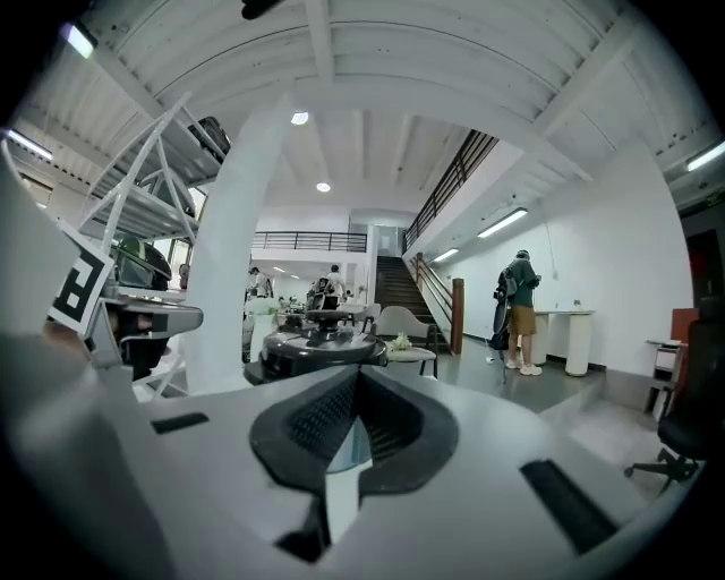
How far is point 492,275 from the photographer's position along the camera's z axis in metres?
3.180

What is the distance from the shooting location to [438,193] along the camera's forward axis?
3.611 metres

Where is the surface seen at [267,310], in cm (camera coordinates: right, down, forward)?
(-34.7, 10.0, 58.6)

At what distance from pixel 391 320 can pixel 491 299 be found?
3.079 meters

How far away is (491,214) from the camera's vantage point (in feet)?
8.934

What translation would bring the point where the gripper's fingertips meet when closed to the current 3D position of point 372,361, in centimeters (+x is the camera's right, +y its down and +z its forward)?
(2.5, 7.5, 16.1)

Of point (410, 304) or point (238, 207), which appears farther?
point (410, 304)

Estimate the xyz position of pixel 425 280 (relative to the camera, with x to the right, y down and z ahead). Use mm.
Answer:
(1626, -95, 4190)

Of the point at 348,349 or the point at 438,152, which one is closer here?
the point at 348,349

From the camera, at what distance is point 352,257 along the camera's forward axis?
6.410m

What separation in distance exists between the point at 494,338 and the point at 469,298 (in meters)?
1.386

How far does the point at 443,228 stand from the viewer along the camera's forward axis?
3226mm

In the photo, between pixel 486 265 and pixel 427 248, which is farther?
pixel 427 248

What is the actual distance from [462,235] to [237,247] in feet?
14.493

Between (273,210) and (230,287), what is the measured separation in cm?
707.6

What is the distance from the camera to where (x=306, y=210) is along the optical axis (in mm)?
6480

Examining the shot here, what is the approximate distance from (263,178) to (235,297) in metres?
0.763

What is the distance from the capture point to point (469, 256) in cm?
400.0

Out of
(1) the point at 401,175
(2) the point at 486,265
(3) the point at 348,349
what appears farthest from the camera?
(1) the point at 401,175

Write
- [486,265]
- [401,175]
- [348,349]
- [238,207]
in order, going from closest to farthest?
[348,349], [238,207], [486,265], [401,175]

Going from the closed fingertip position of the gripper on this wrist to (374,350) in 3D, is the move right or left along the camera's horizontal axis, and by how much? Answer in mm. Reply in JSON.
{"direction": "right", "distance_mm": 30}

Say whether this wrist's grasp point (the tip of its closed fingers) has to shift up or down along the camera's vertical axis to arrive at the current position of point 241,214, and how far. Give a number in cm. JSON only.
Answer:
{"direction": "up", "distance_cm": 43.7}

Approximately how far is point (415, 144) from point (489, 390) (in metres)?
6.387

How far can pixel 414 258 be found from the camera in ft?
17.109

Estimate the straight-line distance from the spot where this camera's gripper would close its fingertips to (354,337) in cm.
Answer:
22.5

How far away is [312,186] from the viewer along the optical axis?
6388 millimetres

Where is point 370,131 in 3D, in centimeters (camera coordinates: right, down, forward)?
(29.6, -466.2, 421.7)
